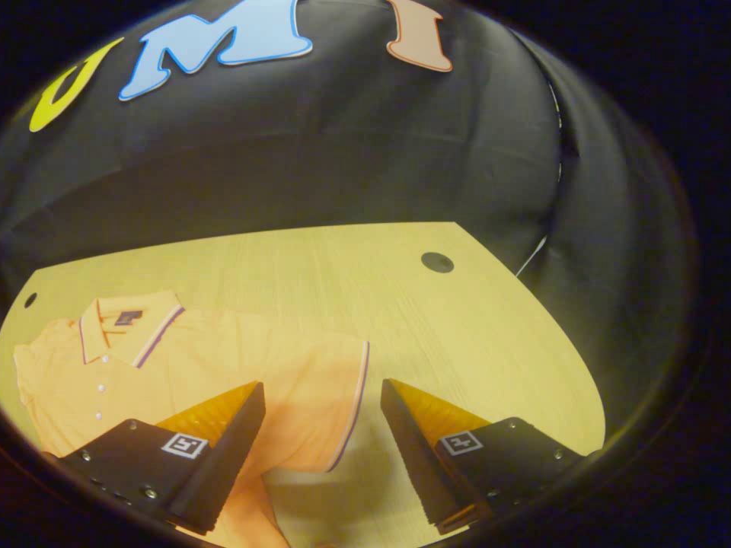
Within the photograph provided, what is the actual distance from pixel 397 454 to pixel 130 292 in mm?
409

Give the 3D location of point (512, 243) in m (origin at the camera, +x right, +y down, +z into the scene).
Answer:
(0.413, -0.095, 0.586)

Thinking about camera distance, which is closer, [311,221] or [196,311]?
[196,311]

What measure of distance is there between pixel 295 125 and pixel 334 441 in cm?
46.4

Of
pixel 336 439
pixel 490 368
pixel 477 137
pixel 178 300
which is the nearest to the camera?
pixel 336 439

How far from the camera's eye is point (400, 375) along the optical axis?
0.209 meters

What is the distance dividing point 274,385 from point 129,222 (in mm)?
441

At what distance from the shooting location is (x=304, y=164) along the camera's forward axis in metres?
0.366

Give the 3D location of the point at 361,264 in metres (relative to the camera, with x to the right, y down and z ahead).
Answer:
(-0.006, -0.016, 0.351)

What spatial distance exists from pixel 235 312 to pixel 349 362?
0.144m

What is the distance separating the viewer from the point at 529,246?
0.587 m

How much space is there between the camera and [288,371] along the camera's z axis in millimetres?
197

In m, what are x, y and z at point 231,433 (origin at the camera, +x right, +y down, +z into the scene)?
(-0.054, 0.080, 0.072)

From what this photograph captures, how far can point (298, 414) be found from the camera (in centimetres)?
16.5

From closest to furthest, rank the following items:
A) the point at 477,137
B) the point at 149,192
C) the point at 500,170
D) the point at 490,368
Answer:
the point at 490,368 → the point at 149,192 → the point at 477,137 → the point at 500,170

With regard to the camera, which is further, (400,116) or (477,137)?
(477,137)

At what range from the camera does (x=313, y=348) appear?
8.77 inches

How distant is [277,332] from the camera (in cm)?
23.3

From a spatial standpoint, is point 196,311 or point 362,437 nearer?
point 362,437

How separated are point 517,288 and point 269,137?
48.0cm

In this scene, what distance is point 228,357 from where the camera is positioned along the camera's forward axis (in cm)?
19.6

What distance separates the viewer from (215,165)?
308mm

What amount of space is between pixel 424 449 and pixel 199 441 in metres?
0.089
